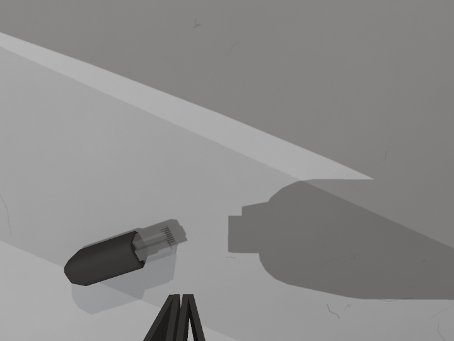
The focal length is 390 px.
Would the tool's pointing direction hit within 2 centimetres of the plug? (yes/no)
no
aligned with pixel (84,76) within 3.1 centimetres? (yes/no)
no
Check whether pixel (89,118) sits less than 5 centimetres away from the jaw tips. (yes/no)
no
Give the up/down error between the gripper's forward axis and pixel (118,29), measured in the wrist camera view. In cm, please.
up: 7.1 centimetres
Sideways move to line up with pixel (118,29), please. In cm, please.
left: 2.4 centimetres
